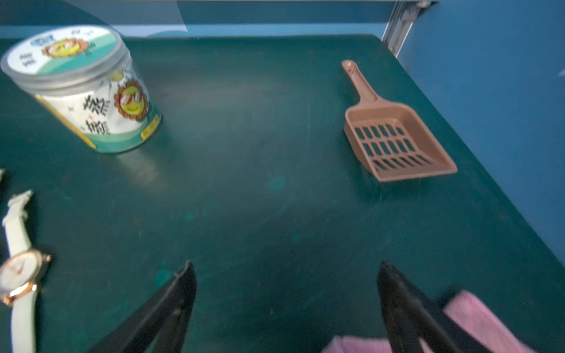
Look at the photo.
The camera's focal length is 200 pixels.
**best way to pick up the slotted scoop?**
Grip it across the narrow handle and lift it gently, keeping the wider slotted end level.

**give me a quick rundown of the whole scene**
A dark green table holds a printed jar with a lid, a brownish slotted scoop and a white-strapped wristwatch at the left edge. Some pink material sits at the bottom right, near the dark gripper fingers. There's a blue surface beyond the table on the right.

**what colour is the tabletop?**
The tabletop is dark green.

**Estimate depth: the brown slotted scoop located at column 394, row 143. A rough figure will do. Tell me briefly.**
Depth: 24 cm.

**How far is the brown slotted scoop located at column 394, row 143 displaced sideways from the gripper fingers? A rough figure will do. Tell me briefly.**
Something like 13 cm right.

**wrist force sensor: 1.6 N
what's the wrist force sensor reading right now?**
1.6 N

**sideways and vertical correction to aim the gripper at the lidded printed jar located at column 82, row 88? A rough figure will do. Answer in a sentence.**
Shift 17 cm left and 7 cm up.

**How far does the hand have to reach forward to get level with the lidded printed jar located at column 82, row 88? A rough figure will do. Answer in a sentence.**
I'd say 12 cm.

